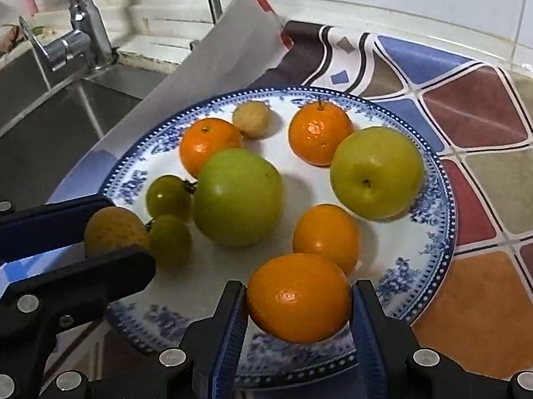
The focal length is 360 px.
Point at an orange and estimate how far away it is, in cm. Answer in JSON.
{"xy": [298, 293], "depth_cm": 10.8}
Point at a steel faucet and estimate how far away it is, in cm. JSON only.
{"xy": [59, 53], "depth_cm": 36.4}
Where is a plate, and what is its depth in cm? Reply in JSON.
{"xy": [407, 251], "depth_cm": 17.2}
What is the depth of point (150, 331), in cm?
14.9
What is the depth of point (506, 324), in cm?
14.7
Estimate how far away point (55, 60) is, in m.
0.36
